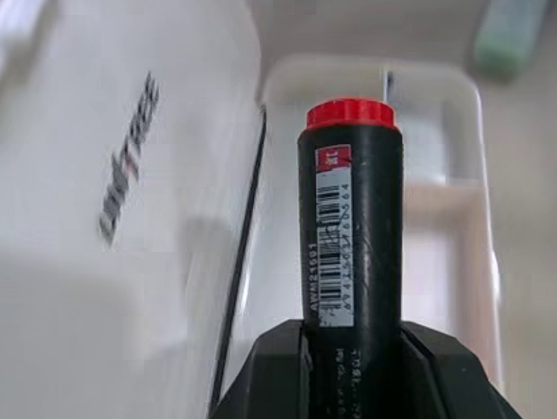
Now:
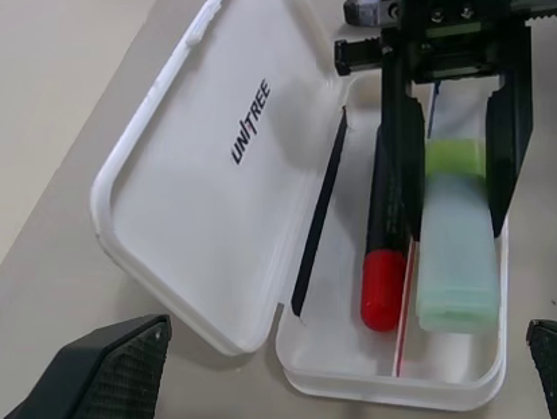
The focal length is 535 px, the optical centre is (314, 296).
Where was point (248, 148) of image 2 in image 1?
[126, 203]
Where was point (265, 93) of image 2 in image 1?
[152, 98]
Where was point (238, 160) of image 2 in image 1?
[110, 228]
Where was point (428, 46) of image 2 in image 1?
moved
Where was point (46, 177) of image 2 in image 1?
out of view
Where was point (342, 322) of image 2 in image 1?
out of view
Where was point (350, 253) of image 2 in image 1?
hidden
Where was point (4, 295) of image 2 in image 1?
out of view
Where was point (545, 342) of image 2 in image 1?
on the gripper
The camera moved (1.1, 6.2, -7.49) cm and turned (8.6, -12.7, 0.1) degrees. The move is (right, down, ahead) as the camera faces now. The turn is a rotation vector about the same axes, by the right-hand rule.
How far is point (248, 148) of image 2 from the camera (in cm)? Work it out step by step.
Same point in image 1: (126, 203)
Lens distortion: small
Corrected for the turn = (126, 203) rotated by (-8.6, 12.7, -0.1) degrees = (253, 287)
Parallax in y = 287 − 148 = 139 px
Pixels from centre = 287 − 296 = -9 px
Depth = (focal length × move down − pixels from centre × move ahead) / parallax = (535 × 6.2 − (-9) × (-7.49)) / 139 = (3317 − 67.41) / 139 = 3249.59 / 139 = 23.4 cm
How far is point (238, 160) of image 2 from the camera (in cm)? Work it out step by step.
Same point in image 1: (110, 228)
Lens distortion: small
Corrected for the turn = (110, 228) rotated by (-8.6, 12.7, -0.1) degrees = (238, 311)
Parallax in y = 311 − 160 = 151 px
Pixels from centre = 311 − 296 = 15 px
Depth = (focal length × move down − pixels from centre × move ahead) / parallax = (535 × 6.2 − 15 × (-7.49)) / 151 = (3317 − (-112.35)) / 151 = 3429.35 / 151 = 22.7 cm
